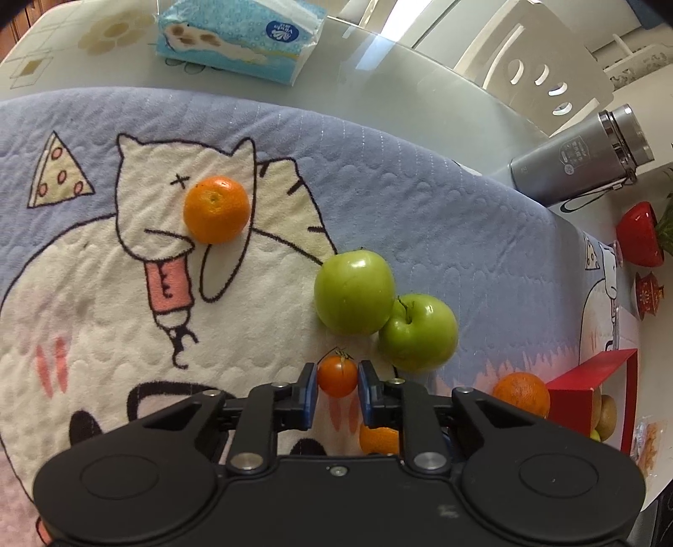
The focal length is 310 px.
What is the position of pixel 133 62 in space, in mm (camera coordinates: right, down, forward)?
(-183, -207, 176)

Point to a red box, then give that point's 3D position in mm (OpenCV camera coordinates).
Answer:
(594, 383), at (250, 86, 219)

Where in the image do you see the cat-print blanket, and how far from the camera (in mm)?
(105, 295), 141 mm

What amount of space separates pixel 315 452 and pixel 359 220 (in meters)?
0.153

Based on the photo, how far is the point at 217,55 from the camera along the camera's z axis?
7.46 inches

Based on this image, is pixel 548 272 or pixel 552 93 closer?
pixel 548 272

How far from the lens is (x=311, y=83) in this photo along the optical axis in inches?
9.43

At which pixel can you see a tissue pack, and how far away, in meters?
[239, 36], 0.172 meters

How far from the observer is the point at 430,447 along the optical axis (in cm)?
6.3

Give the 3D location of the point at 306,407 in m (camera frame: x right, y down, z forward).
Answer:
(-0.011, 0.038, 0.101)

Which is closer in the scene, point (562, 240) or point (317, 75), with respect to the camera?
point (317, 75)

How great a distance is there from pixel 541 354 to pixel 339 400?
0.230m

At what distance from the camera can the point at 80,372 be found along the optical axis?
12.7 centimetres

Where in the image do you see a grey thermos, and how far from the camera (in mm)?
(580, 160), 241 mm

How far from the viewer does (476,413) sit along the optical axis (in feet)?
0.255

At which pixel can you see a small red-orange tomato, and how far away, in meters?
(337, 375), 0.134 meters

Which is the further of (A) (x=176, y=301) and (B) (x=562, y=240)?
(B) (x=562, y=240)

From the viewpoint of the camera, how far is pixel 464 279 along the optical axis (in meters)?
0.238

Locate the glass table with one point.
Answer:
(400,92)

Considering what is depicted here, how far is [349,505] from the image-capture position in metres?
0.049

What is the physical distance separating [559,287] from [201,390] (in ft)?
1.206

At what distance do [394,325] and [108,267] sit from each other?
0.553 feet

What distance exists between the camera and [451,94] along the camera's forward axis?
12.56 inches
